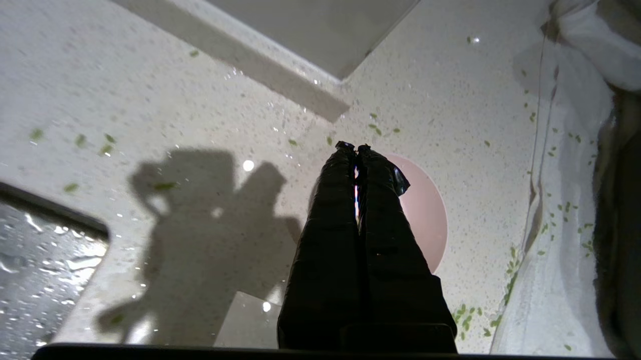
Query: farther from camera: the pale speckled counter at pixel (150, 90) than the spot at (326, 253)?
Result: yes
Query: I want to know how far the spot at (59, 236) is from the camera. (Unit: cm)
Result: approximately 25.5cm
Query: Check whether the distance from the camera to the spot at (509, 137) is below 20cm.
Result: no
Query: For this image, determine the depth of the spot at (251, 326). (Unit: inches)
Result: approximately 11.4in
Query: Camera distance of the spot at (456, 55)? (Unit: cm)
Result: approximately 48.3cm
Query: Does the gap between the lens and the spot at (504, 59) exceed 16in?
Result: yes
